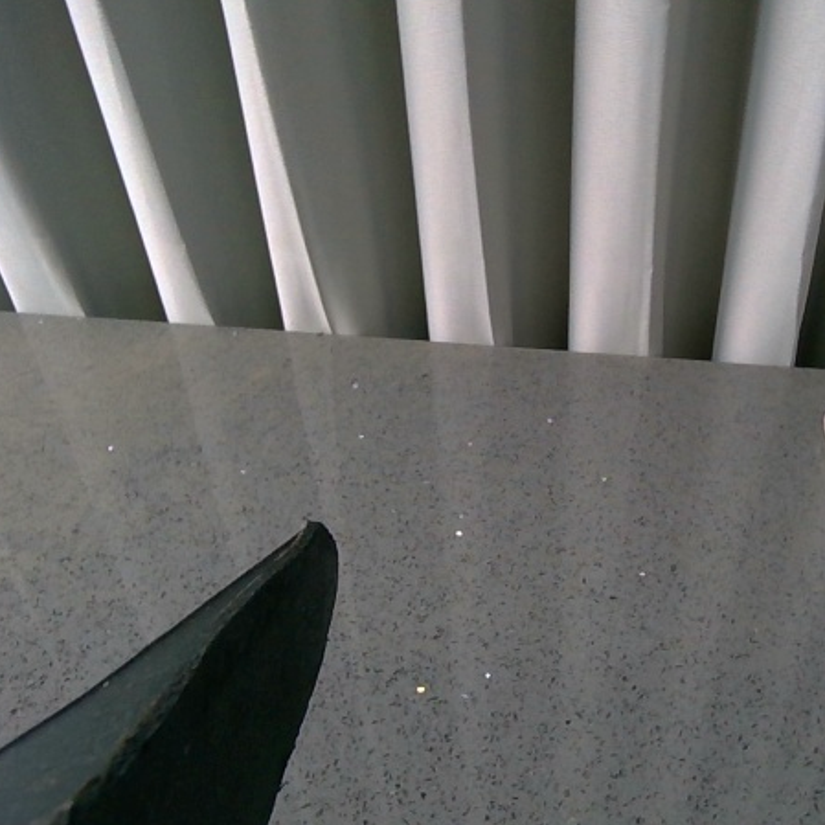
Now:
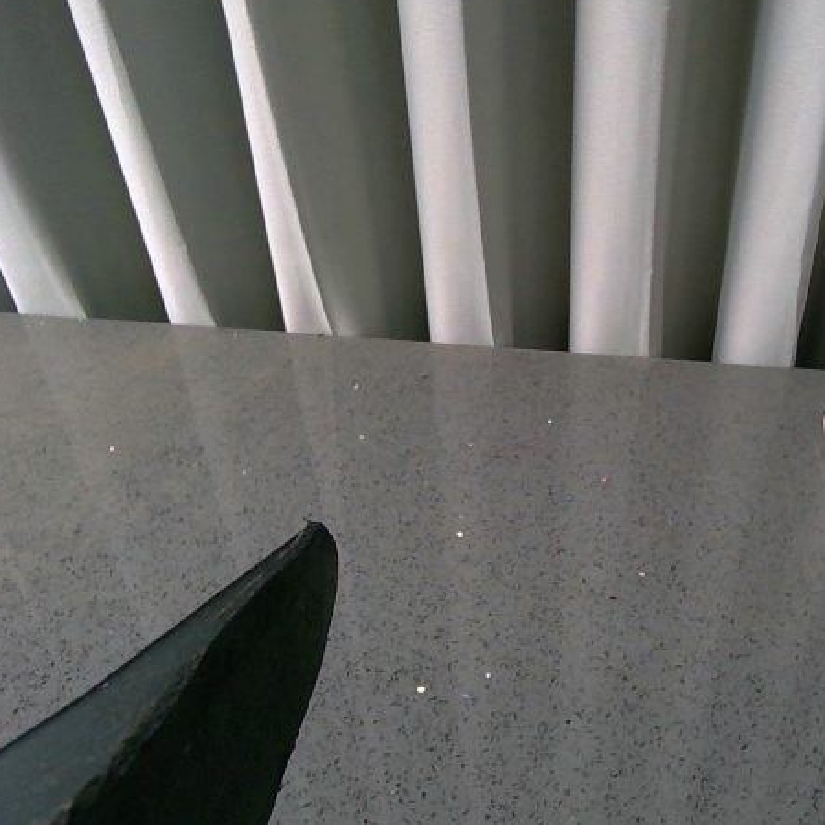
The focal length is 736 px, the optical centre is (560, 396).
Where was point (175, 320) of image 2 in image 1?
[174, 319]
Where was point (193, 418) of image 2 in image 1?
[192, 417]
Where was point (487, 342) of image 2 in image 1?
[487, 341]
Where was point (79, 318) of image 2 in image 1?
[78, 317]
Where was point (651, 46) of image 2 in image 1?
[651, 44]
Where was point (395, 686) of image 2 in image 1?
[395, 686]
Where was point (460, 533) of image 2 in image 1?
[459, 533]
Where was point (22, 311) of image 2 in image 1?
[21, 310]
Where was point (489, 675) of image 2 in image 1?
[489, 675]
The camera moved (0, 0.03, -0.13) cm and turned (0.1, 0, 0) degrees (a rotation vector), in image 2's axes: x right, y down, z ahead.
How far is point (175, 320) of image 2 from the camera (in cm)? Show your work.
Match in image 1: (174, 319)
Lens distortion: small
Corrected for the turn = (174, 319) rotated by (-0.1, 0, 0) degrees = (174, 320)
Disparity in x = 174 - 175 = -1 px, too small to triangulate
Depth: about 70.3 cm
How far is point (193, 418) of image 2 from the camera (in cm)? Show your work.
Match in image 1: (192, 417)
Lens distortion: small
Corrected for the turn = (192, 417) rotated by (-0.1, 0, 0) degrees = (192, 418)
Disparity in x = 192 - 193 = -1 px, too small to triangulate
Depth: about 56.4 cm
